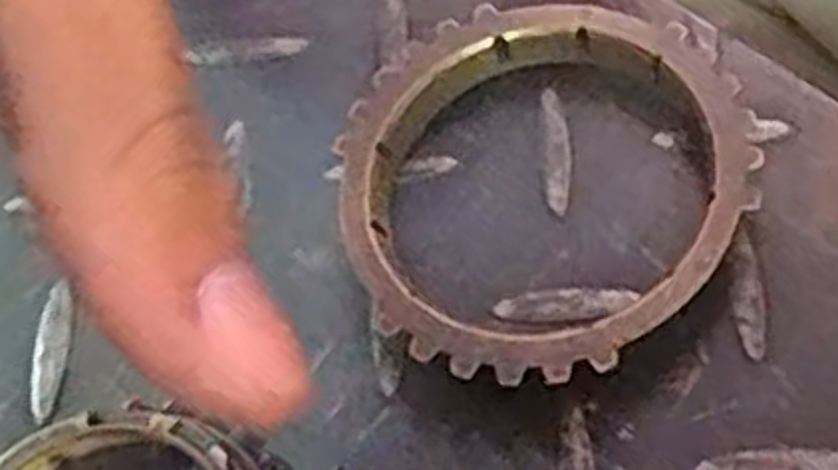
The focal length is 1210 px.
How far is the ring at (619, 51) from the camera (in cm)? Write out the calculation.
Endpoints: (338, 193), (758, 196)
Physical span ~ 6.7 cm
Span in the image = sqrt((758 - 338)**2 + (196 - 193)**2) = 420 px
Distance from the camera = focal length * physical span / span in the image = 1210 * 6.7 / 420 = 19.3 cm
